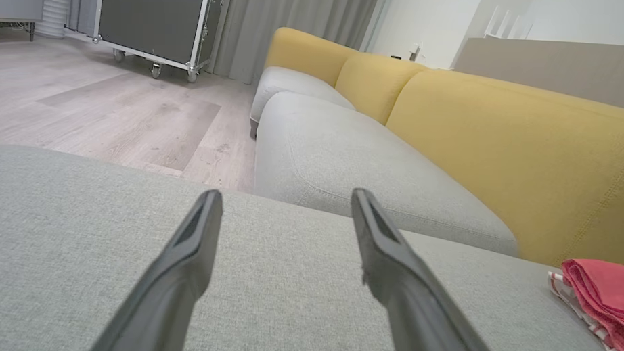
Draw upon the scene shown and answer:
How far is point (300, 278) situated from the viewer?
288mm

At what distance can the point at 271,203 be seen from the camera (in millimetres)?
435

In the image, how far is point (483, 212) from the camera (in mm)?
812

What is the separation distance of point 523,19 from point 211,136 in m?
1.765

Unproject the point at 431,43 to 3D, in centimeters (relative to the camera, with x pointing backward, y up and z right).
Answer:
(-214.2, 83.7, 75.0)

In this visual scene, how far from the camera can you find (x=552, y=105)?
888mm

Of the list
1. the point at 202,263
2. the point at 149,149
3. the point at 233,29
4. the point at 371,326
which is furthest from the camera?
the point at 233,29

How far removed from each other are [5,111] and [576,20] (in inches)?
95.12

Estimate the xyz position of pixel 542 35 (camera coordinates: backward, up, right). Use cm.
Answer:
(-168.1, 69.2, 113.2)

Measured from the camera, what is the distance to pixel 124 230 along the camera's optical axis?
0.879 feet

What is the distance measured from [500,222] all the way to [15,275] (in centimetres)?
87.5

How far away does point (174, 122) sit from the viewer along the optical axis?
65.61 inches

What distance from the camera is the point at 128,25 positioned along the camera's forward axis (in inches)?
85.98

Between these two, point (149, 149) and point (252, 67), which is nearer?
point (149, 149)

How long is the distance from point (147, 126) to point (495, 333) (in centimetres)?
155.0

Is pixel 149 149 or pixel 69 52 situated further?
pixel 69 52

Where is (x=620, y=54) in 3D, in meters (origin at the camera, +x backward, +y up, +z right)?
(-1.035, 0.369, 0.938)

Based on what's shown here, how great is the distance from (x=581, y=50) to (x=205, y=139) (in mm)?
1519

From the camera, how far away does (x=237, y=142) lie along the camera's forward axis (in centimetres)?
172.2

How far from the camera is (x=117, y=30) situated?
2182 millimetres

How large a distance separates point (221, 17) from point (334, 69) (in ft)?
4.582

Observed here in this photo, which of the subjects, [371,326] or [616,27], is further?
[616,27]

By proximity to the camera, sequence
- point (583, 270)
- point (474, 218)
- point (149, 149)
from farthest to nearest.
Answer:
point (149, 149), point (474, 218), point (583, 270)
